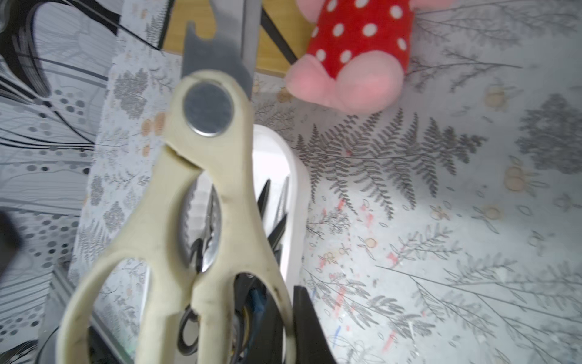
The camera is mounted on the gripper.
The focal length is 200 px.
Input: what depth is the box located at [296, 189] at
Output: 151 mm.
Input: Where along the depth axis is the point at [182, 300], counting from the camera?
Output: I'd say 72 mm.
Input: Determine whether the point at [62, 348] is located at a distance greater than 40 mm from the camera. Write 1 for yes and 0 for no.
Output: 1
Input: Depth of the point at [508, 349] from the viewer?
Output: Approximately 142 mm.
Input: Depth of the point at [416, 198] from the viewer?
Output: Roughly 173 mm.
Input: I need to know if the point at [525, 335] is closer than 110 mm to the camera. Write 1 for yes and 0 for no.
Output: 0
